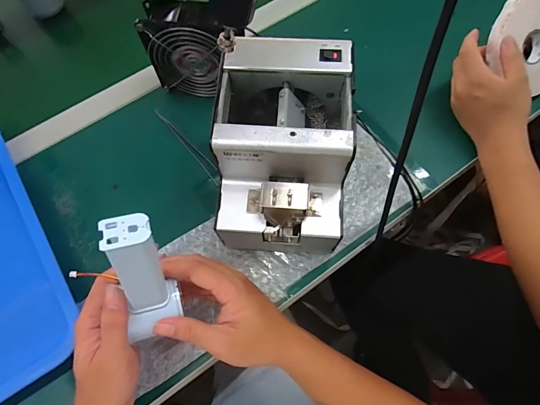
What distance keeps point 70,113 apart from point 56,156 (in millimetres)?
64

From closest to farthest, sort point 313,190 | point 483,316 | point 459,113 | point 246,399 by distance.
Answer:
1. point 313,190
2. point 459,113
3. point 246,399
4. point 483,316

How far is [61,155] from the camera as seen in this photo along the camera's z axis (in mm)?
469

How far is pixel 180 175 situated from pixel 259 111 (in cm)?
13.3

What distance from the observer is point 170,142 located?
0.462 metres

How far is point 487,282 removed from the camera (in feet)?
2.036

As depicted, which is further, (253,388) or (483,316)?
(483,316)

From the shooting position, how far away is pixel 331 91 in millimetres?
349

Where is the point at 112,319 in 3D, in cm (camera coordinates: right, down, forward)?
(-12.7, 9.5, 28.5)

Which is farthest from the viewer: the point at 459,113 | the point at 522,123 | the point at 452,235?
the point at 452,235

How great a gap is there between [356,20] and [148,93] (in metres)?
0.333

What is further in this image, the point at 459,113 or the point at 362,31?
the point at 362,31

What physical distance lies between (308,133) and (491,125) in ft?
0.855

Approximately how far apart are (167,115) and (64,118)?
0.144 meters

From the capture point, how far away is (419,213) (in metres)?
0.997

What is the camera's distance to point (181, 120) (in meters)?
0.476

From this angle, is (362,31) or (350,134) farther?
(362,31)

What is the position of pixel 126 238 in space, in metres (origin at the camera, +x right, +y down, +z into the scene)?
(-0.096, 0.024, 0.235)

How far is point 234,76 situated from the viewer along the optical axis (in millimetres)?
338

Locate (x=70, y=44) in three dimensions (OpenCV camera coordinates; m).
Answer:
(-0.349, -0.277, 0.615)

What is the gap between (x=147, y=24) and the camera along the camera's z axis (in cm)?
39.9

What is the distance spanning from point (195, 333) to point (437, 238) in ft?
3.264

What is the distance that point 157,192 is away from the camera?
44.4cm
